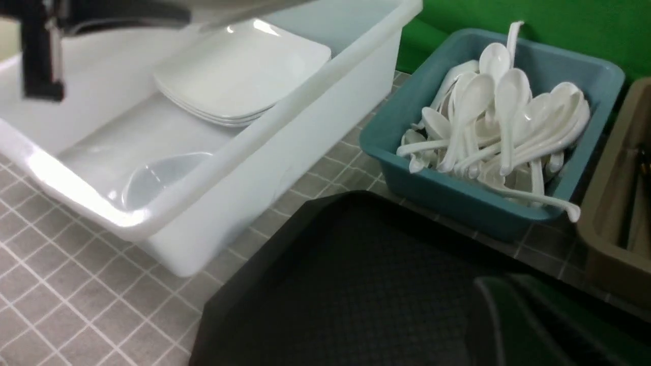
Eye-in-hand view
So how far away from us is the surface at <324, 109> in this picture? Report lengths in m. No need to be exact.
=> 0.58 meters
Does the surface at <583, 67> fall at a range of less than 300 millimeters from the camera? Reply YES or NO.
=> NO
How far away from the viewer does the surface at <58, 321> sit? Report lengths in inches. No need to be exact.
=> 20 inches
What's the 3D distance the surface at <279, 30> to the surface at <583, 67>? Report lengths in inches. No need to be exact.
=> 19 inches
